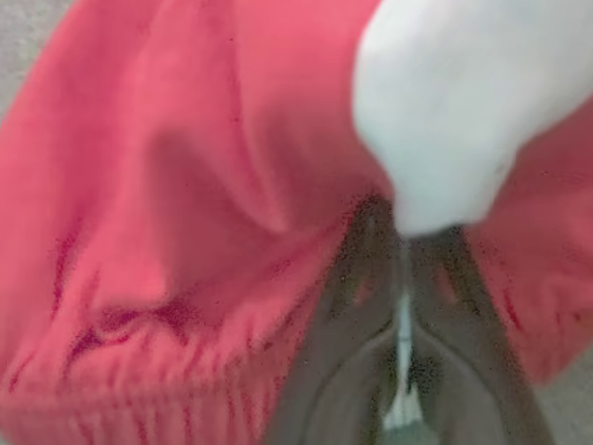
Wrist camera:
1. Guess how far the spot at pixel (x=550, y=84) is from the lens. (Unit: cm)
It's 6.4 cm away.
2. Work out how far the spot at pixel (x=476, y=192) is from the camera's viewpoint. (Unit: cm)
Maybe 7.2 cm.
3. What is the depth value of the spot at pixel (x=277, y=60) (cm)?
The camera is 7.2 cm from the spot at pixel (x=277, y=60).
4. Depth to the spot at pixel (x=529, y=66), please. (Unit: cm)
About 6.3 cm.
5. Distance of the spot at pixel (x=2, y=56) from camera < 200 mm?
yep
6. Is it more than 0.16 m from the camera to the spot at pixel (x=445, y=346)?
nope
